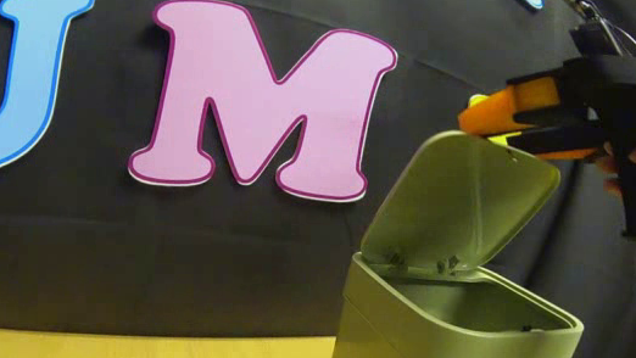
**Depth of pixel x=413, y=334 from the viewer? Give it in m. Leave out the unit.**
0.272

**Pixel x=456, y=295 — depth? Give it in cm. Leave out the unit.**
45.9

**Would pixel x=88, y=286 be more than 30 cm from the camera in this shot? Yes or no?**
yes

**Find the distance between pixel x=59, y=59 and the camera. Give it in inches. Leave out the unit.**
15.7

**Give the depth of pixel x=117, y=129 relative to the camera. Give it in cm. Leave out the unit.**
46.0

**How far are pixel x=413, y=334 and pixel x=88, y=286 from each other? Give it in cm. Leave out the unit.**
47.3

